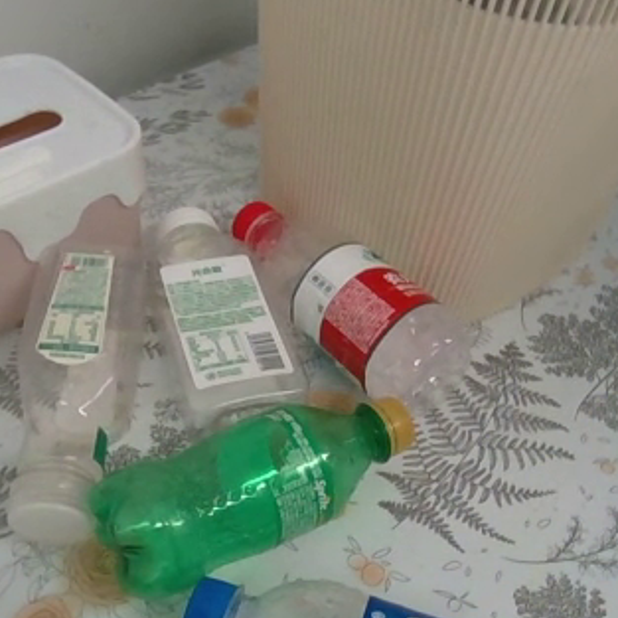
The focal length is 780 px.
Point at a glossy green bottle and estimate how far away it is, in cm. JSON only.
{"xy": [261, 482], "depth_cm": 34.4}
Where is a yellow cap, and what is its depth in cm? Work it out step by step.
Position in the image: (401, 431)
Edges: (386, 398), (408, 449)
Apparent size = √((408 − 386)² + (449 − 398)²) = 56 px
Actual size ≈ 2.8 cm
Distance = focal length × actual size / apparent size = 780 × 2.8 / 56 = 39.0 cm
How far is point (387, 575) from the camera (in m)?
0.383
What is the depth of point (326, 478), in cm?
35.5
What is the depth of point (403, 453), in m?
0.429
